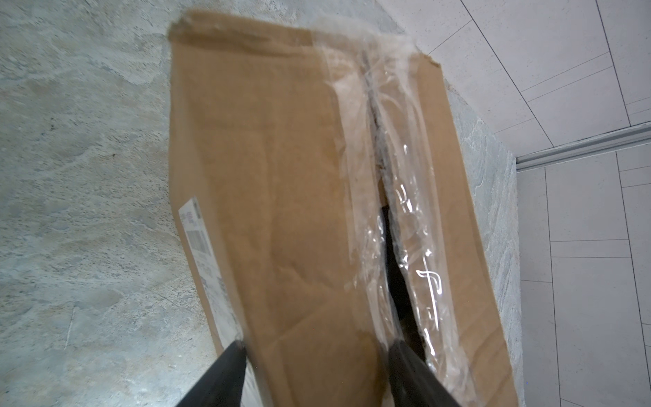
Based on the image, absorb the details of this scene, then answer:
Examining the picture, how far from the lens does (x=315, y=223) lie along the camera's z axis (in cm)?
7.9

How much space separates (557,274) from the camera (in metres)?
0.585

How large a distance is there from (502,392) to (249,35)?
7.25 inches

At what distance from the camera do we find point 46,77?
0.498 ft

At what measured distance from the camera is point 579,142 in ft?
2.035

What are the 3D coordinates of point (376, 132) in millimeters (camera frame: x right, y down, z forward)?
(20, -25, 93)

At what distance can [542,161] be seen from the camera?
67.4 centimetres

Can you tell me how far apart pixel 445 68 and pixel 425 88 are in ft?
1.602

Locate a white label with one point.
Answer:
[196, 234]

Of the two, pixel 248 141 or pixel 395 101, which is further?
pixel 395 101

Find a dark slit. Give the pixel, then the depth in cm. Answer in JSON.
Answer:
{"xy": [390, 256], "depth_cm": 9.3}

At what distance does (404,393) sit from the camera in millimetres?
74

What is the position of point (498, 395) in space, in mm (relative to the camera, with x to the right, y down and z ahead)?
(87, 90, 114)

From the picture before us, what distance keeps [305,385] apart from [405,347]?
0.129ft

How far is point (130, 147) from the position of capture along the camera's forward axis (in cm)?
17.1

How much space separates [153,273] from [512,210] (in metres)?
0.761

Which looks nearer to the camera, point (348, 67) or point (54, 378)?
point (348, 67)

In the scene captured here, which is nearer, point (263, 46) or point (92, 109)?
point (263, 46)

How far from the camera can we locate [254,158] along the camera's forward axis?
0.237ft
